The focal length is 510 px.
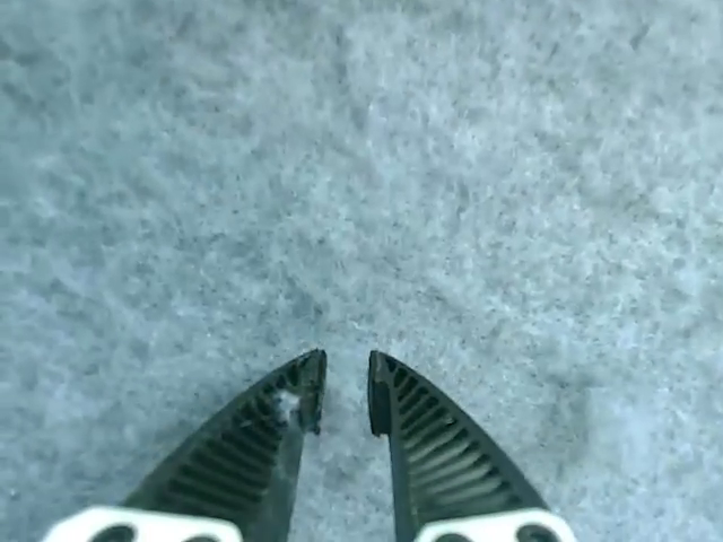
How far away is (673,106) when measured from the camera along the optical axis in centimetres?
15.1

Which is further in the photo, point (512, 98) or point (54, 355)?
point (512, 98)

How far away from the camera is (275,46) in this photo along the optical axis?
0.13 metres

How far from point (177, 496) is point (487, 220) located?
0.10m

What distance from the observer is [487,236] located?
138 millimetres

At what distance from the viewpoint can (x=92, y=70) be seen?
4.77 inches

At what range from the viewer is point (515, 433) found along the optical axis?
0.451ft

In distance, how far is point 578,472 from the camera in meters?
0.14

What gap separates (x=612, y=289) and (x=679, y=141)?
0.163ft

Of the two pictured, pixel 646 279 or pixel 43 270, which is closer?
pixel 43 270

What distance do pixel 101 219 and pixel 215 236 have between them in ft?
0.09

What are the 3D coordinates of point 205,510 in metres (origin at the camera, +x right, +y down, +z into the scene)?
(-0.025, 0.036, 0.076)

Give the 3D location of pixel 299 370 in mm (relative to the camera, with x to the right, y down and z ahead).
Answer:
(-16, 22, 111)

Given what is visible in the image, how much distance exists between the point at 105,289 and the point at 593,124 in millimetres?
136

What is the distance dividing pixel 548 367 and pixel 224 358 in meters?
0.09

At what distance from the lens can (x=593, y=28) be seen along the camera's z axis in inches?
5.80

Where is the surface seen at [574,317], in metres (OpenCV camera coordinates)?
(0.056, 0.013, 0.142)

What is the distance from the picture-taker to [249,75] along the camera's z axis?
128mm

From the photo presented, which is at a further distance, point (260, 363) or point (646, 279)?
point (646, 279)

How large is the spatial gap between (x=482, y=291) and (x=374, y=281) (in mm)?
30

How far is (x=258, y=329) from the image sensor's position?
0.13 metres
